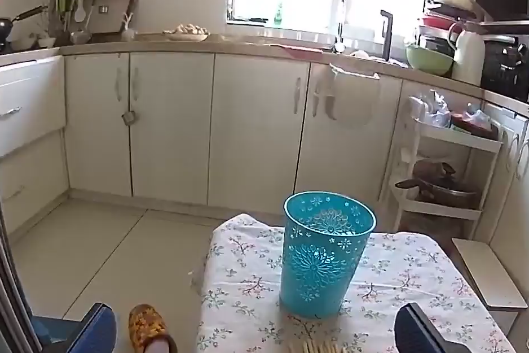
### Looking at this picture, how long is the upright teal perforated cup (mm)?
192 millimeters

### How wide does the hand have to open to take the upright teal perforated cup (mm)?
108 millimeters

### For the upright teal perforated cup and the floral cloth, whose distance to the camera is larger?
The floral cloth

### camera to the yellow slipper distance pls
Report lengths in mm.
858 millimeters

